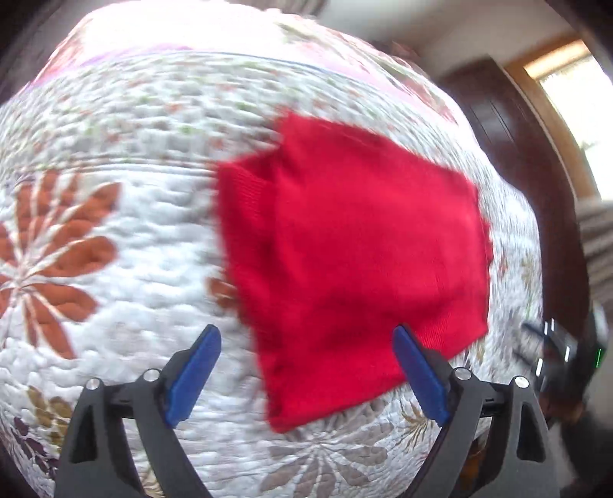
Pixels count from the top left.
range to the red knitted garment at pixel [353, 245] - 218 millimetres
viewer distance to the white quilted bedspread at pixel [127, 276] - 136 millimetres
